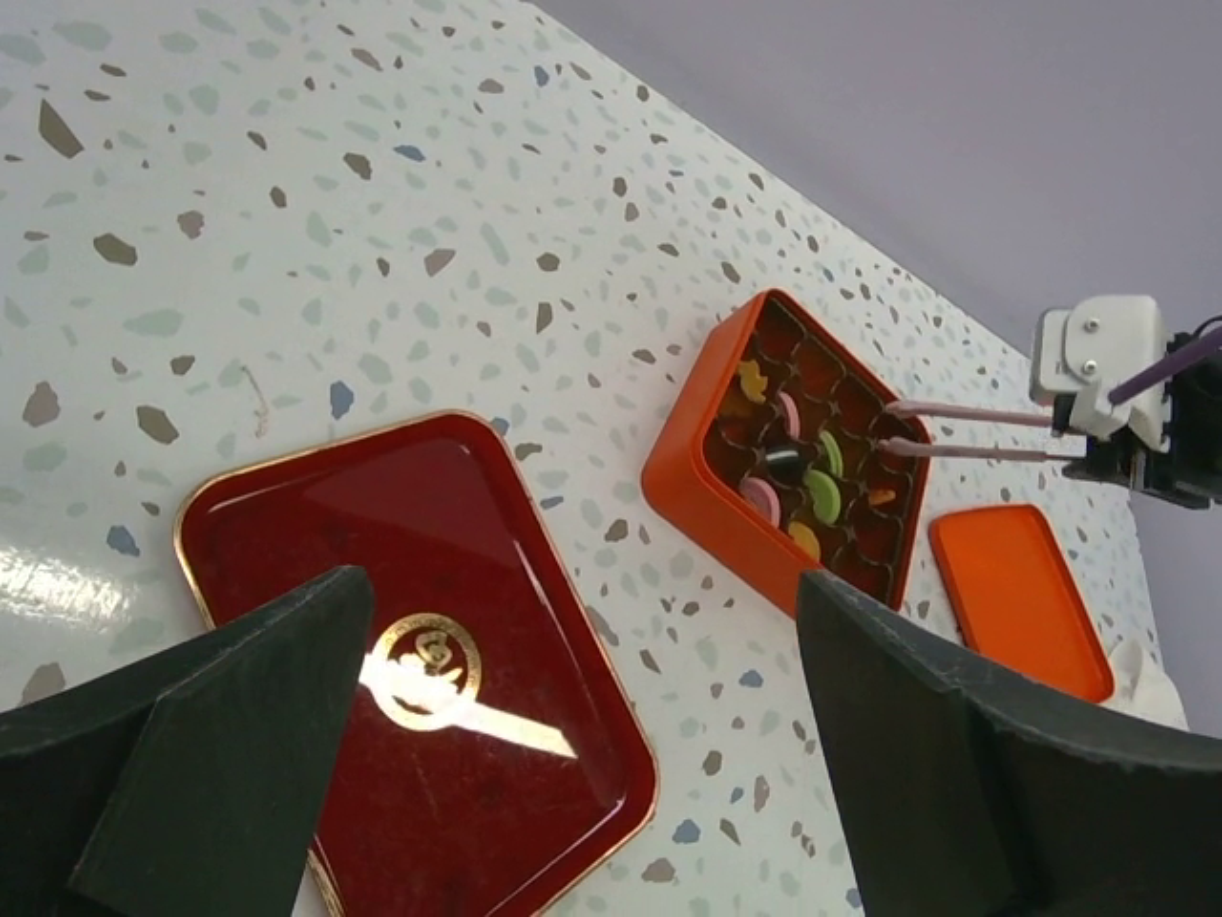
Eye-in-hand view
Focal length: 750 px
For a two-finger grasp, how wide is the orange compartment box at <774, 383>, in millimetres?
195
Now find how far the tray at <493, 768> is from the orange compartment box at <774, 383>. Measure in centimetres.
31.5
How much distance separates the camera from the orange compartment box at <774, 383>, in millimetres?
528
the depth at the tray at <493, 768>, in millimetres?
363
